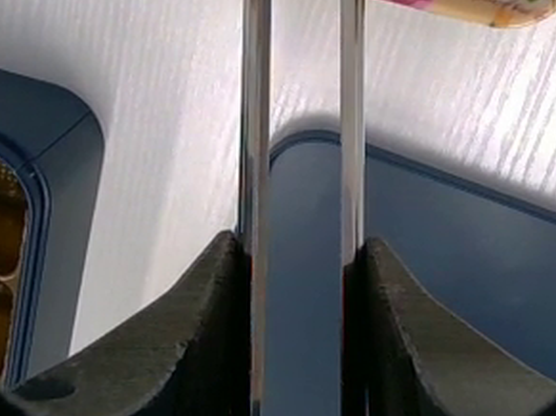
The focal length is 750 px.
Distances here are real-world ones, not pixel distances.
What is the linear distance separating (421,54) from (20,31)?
0.139 metres

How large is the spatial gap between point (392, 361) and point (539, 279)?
208 millimetres

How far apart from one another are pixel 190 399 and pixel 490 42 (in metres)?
0.198

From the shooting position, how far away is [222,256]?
0.419ft

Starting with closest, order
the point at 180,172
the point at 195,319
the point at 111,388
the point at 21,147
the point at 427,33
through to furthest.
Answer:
the point at 111,388 → the point at 195,319 → the point at 21,147 → the point at 427,33 → the point at 180,172

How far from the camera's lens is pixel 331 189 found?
0.888 ft

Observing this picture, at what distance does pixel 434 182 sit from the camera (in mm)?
266

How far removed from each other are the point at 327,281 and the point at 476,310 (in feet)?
0.190

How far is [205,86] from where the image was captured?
261 millimetres

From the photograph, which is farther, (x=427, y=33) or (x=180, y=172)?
(x=180, y=172)

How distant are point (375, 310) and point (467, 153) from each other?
165 millimetres

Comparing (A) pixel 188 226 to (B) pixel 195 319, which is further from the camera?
(A) pixel 188 226

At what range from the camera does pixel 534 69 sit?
246 mm

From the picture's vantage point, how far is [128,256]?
29.2 cm

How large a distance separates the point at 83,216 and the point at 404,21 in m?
0.131

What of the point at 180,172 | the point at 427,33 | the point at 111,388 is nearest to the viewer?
the point at 111,388

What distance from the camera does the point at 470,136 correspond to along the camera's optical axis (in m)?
0.258

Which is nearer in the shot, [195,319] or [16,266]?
[195,319]

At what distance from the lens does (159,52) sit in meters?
0.258

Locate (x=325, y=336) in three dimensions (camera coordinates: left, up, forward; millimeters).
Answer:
(-19, -50, 297)

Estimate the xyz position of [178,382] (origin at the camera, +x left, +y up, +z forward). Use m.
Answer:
(0.010, -0.018, 0.078)

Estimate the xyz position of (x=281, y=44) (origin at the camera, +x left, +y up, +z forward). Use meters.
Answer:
(-0.001, 0.056, 0.252)

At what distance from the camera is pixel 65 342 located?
0.299 m
